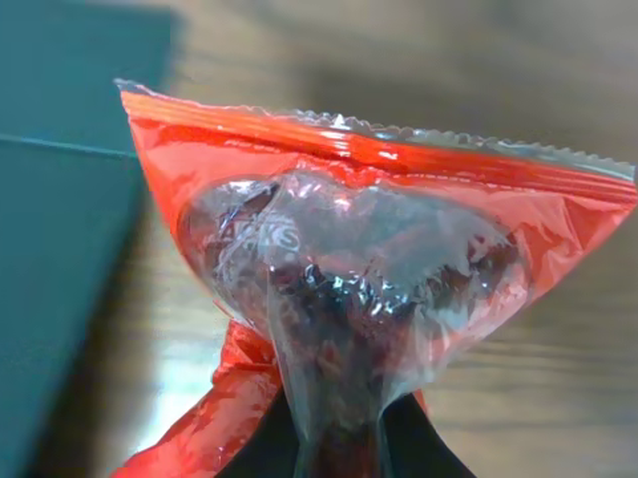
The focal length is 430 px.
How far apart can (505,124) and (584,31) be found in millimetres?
70

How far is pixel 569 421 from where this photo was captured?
0.660 ft

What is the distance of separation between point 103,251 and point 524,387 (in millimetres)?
201

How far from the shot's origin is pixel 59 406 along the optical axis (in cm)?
20.1

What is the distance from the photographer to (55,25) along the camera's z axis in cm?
21.9

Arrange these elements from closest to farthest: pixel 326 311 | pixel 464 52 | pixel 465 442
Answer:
pixel 326 311 < pixel 465 442 < pixel 464 52

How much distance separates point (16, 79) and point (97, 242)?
0.102 metres

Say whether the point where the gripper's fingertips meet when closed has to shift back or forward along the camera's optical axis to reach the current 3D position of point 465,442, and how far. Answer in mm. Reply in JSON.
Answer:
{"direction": "forward", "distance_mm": 105}

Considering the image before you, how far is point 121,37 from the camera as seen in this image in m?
0.219

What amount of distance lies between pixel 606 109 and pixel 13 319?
0.288m

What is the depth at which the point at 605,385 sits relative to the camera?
0.203m

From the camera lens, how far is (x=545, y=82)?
21.9 centimetres

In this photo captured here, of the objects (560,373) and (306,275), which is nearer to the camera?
(306,275)

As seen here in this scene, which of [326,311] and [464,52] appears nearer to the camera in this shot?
[326,311]

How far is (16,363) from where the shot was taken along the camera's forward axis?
0.158 metres

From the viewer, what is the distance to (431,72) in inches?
8.63

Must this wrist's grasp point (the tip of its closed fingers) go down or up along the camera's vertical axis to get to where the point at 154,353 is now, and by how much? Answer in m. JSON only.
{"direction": "down", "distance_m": 0.019}

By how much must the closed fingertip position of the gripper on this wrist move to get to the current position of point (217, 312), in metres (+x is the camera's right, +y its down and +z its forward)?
(-0.051, 0.000, 0.111)

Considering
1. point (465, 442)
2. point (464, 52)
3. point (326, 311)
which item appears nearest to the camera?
point (326, 311)

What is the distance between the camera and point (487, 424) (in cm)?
20.1

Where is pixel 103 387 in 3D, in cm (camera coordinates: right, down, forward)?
(-9.9, 6.8, 20.2)

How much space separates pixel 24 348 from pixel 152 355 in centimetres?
5.5

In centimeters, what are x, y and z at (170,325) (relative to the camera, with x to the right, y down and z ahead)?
(-6.9, 4.1, 20.5)

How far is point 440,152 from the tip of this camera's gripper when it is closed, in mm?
57

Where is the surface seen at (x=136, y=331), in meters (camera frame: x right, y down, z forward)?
(-0.085, 0.043, 0.205)

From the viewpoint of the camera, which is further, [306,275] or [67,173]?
[67,173]

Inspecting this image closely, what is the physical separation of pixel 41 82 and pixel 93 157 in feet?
0.156
